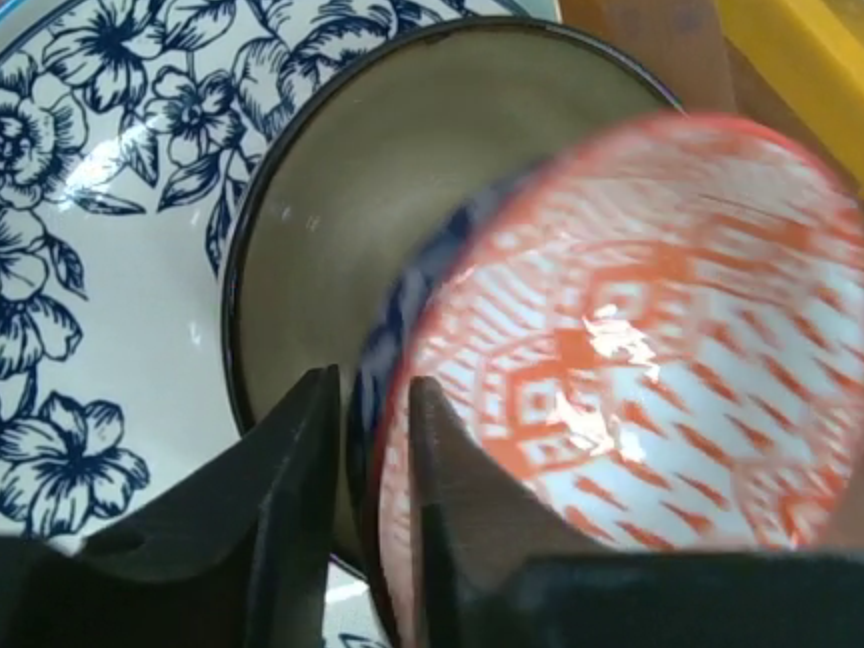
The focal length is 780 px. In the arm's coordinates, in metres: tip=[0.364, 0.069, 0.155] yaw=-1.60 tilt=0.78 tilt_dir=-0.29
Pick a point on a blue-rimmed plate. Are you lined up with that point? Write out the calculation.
Blue-rimmed plate: at (49, 371)
Spot straight below the gripper: (351, 366)
Gap right in the picture ≈ -0.069 m
Gap up in the picture ≈ -0.008 m
Picture right, in the arm's axes = (cos(yaw), sin(yaw)) = (cos(-1.60), sin(-1.60)) = (-0.029, -1.000)
Picture up, in the arm's axes = (-sin(yaw), cos(yaw)) = (1.000, -0.029)
Move = gap right * picture right + gap up * picture up = -0.069 * (-0.029, -1.000) + (-0.008) * (1.000, -0.029) = (-0.006, 0.069) m
Target = tip + move = (0.364, 0.069) + (-0.006, 0.069) = (0.358, 0.138) m
Distance to move = sqrt((-0.006)^2 + 0.069^2) = 0.069 m
Lined up (within 0.02 m)? 0.069 >= 0.02, so no
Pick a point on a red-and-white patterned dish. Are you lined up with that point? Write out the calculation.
Red-and-white patterned dish: at (653, 341)
Spot straight below the gripper: (351, 366)
Gap right in the picture ≈ 0.062 m
Gap up in the picture ≈ 0.007 m
Picture right, in the arm's axes = (cos(yaw), sin(yaw)) = (cos(-1.60), sin(-1.60)) = (-0.029, -1.000)
Picture up, in the arm's axes = (-sin(yaw), cos(yaw)) = (1.000, -0.029)
Move = gap right * picture right + gap up * picture up = 0.062 * (-0.029, -1.000) + 0.007 * (1.000, -0.029) = (0.005, -0.062) m
Target = tip + move = (0.364, 0.069) + (0.005, -0.062) = (0.369, 0.007) m
Distance to move = sqrt(0.005^2 + (-0.062)^2) = 0.062 m
Lined up (within 0.02 m)? 0.062 >= 0.02, so no
